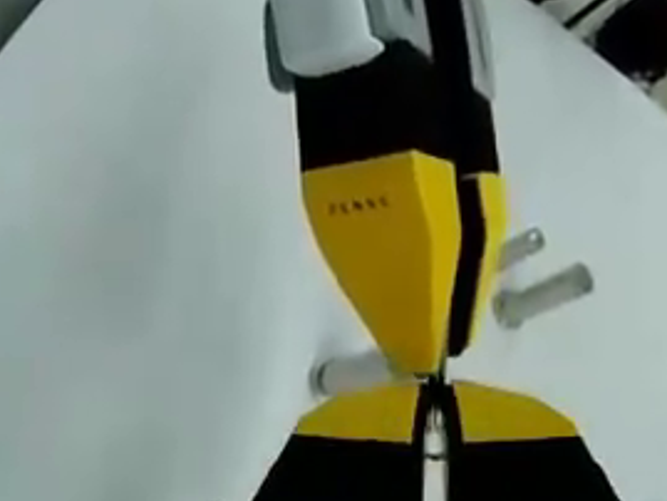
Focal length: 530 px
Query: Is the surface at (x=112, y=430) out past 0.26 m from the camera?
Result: No.
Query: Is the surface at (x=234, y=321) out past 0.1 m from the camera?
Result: Yes.
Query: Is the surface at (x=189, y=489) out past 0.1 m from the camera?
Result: Yes.
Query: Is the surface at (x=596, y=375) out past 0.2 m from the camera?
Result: Yes.
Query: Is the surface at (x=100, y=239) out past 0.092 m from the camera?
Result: Yes.
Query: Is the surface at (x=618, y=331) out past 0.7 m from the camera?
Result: No.
